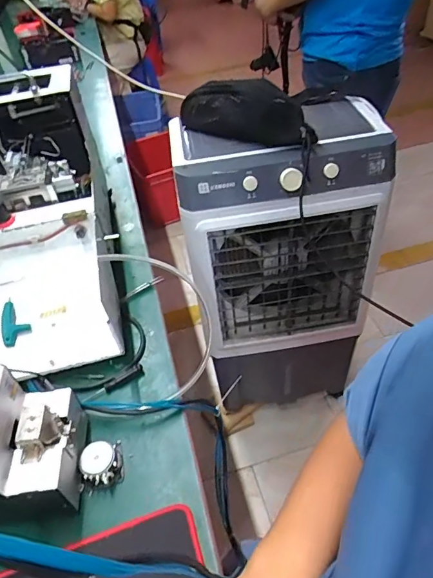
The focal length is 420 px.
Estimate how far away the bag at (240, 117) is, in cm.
82.2
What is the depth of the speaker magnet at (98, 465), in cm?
52.9
